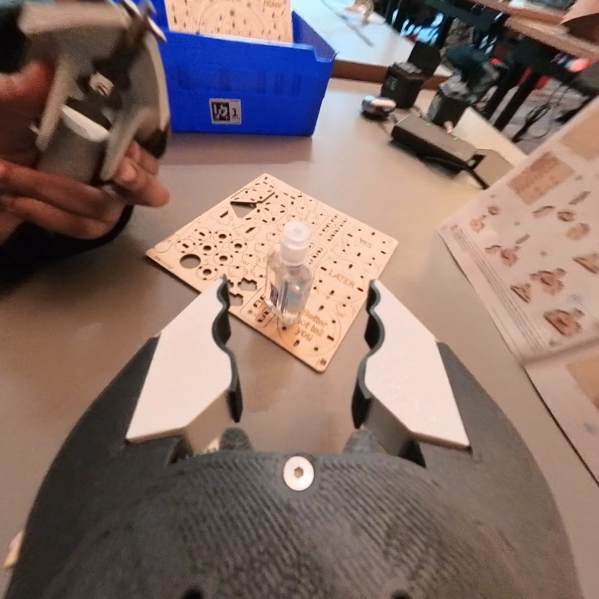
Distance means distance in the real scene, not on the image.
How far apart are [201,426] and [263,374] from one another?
125mm

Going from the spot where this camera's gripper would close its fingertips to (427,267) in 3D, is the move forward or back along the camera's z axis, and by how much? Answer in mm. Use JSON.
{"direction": "forward", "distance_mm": 122}

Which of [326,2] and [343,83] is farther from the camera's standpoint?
[326,2]

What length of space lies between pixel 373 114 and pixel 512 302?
0.439 m

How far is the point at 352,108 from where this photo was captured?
1.591 feet

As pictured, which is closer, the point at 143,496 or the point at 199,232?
the point at 143,496

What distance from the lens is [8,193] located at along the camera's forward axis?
0.146 meters

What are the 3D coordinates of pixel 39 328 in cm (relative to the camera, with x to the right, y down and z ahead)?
(-18.6, 2.1, 18.0)

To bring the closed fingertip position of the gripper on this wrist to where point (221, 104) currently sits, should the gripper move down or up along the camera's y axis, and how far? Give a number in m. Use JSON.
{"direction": "up", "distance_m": 0.241}

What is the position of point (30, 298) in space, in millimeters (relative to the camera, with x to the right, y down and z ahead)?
(-204, -1, 191)

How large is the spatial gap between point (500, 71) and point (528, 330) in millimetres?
2759

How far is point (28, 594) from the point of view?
0.129 feet

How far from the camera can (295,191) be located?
31.0 cm

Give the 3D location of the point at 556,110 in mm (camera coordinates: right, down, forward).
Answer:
(2364, -1738, 2316)

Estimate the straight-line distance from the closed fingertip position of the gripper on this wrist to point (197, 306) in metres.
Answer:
0.066

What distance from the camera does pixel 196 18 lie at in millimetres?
370

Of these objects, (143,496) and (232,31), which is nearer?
(143,496)

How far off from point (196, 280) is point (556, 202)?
0.327 metres

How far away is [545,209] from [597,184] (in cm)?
3.3

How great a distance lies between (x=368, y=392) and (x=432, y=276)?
238mm

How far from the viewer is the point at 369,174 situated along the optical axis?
362 millimetres

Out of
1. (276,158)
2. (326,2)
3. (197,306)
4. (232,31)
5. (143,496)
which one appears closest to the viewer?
(143,496)

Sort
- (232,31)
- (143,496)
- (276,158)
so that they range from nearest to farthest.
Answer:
1. (143,496)
2. (276,158)
3. (232,31)

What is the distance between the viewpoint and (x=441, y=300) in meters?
0.251

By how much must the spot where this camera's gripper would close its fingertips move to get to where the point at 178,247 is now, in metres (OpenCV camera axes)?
(-0.113, -0.034, 0.081)

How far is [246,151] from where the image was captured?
348mm

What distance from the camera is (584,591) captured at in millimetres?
145
